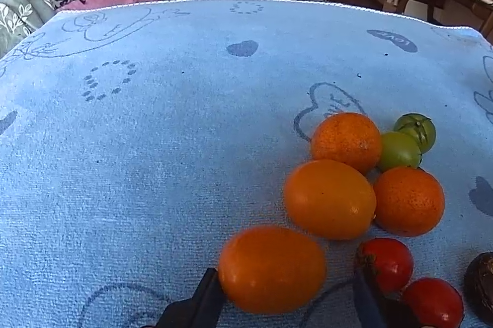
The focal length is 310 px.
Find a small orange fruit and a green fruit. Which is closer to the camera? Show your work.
Small orange fruit: at (329, 198), depth ≈ 13.1 cm
Green fruit: at (418, 125), depth ≈ 18.4 cm
Comparison: 13.1 < 18.4
Answer: small orange fruit
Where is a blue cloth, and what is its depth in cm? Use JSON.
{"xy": [77, 196], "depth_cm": 14.0}
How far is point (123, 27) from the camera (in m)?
0.287
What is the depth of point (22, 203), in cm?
12.9
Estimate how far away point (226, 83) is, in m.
0.229
